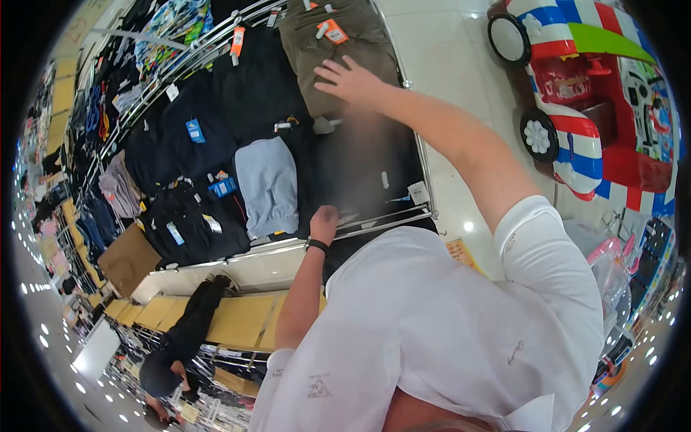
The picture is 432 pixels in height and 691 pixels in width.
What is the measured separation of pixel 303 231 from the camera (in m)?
0.668

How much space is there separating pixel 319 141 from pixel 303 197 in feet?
0.565

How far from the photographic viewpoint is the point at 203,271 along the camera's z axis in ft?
6.384

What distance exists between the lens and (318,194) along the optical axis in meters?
0.672

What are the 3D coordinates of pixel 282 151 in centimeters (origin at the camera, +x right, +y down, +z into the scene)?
(-18.1, -15.0, 52.8)

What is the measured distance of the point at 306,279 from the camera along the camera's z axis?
47.5 centimetres

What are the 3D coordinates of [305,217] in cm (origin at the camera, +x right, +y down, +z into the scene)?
(-14.7, 2.2, 67.1)

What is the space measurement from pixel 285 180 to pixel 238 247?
1.075ft

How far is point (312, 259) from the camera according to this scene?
497mm

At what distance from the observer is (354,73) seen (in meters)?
0.420

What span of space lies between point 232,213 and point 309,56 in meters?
0.537

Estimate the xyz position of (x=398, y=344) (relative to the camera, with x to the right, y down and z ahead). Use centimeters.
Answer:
(5.1, 15.3, 21.6)

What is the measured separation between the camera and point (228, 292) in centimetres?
219.1

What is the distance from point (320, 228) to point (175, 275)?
9.256ft

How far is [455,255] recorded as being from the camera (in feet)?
4.578

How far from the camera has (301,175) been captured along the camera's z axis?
59.7 cm
